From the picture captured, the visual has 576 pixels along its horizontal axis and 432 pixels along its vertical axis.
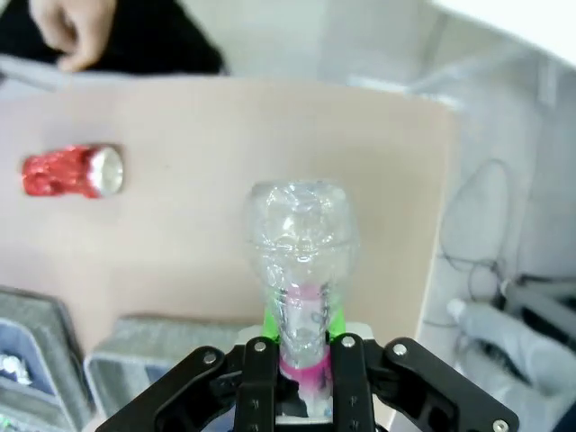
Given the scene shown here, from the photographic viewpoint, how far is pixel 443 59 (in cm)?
118.9

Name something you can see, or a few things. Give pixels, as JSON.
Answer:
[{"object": "clear pink-labelled bottle", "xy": [301, 244]}]

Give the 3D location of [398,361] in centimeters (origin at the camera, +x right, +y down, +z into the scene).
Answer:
(3.4, 4.2, 9.3)

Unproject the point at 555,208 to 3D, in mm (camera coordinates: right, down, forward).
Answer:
(1327, -79, 1246)

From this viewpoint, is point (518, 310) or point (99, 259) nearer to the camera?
point (99, 259)

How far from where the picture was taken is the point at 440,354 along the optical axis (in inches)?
54.12

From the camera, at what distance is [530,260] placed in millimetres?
1292

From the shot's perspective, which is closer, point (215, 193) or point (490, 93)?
point (215, 193)

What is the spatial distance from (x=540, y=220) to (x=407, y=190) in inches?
55.91

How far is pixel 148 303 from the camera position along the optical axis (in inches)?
14.42

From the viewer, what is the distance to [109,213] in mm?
344

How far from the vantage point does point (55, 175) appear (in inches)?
11.35

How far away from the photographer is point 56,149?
0.327 meters

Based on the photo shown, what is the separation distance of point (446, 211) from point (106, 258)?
1.250 metres

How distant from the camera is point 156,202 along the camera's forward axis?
1.121ft

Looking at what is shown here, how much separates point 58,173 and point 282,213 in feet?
1.006

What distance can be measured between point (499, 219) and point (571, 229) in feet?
1.785

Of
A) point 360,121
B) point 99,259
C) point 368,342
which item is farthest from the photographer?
point 99,259
